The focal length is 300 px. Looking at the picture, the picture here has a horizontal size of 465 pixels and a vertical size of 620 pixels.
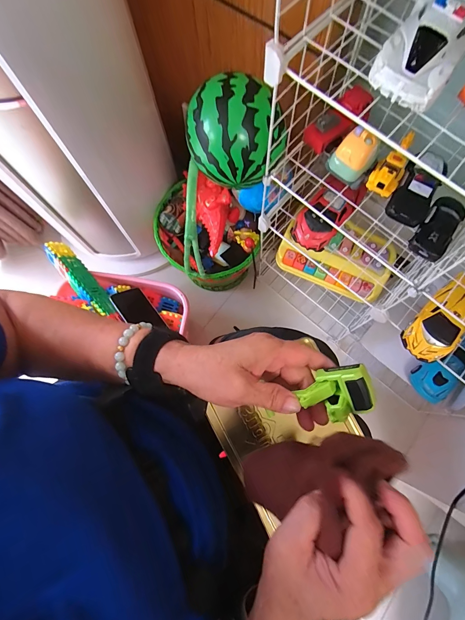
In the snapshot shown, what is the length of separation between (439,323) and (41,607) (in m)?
0.612

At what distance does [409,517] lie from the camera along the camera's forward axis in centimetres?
17.6

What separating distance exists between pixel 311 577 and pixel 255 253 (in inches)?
24.98

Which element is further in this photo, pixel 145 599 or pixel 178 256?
pixel 178 256

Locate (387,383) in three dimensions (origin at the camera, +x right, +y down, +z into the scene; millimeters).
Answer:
(456, 220, 821)

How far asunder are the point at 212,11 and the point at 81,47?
0.251m

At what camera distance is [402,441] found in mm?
759

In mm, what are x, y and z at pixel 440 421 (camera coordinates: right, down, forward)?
(537, 291, 711)

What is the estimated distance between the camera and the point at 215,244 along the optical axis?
0.701 m

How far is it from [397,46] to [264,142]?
8.00 inches

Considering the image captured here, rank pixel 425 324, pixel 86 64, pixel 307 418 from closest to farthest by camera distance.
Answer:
pixel 307 418, pixel 425 324, pixel 86 64

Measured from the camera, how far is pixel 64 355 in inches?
10.85

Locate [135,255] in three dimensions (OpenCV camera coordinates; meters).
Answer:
(-0.287, -0.156, 0.924)

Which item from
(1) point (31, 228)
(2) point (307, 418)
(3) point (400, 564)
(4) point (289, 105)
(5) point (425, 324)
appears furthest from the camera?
(1) point (31, 228)

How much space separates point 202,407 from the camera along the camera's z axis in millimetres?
304

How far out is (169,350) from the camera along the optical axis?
257 millimetres

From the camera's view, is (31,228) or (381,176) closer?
(381,176)

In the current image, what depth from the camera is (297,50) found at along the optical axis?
352 mm

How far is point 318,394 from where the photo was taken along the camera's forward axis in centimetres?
23.1

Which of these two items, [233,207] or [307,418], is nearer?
[307,418]

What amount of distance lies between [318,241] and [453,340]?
1.000 ft

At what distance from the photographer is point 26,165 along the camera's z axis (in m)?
0.603

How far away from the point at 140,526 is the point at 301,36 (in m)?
0.506
